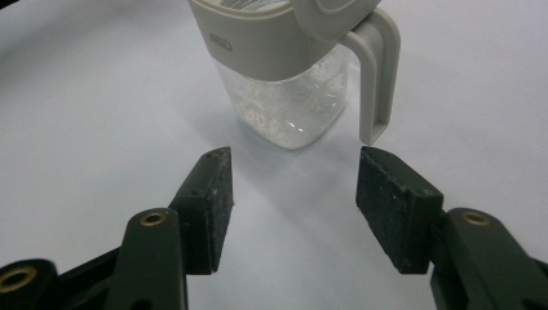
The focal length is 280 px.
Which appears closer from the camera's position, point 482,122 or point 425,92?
point 482,122

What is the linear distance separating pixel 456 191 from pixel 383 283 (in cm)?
6.9

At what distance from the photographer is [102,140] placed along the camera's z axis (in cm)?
23.9

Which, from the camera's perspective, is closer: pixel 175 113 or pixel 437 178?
pixel 437 178

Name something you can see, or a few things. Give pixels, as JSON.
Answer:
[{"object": "clear jar", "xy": [291, 84]}]

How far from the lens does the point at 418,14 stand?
25.1 centimetres

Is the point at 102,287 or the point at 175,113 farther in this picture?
the point at 175,113

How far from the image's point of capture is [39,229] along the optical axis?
0.663 feet

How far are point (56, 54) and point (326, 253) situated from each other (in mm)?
377

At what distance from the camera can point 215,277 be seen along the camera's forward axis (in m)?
0.16

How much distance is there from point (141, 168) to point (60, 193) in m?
0.07

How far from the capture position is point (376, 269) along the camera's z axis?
0.482ft

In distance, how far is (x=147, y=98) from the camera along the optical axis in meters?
0.26

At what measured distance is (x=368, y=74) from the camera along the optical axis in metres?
0.12

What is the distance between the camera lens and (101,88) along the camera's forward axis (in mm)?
279

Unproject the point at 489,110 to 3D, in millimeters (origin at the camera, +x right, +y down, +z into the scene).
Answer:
(144, -30, 186)

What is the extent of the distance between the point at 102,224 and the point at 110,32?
0.823 ft

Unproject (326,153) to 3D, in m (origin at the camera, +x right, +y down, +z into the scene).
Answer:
(0.036, -0.001, 0.192)
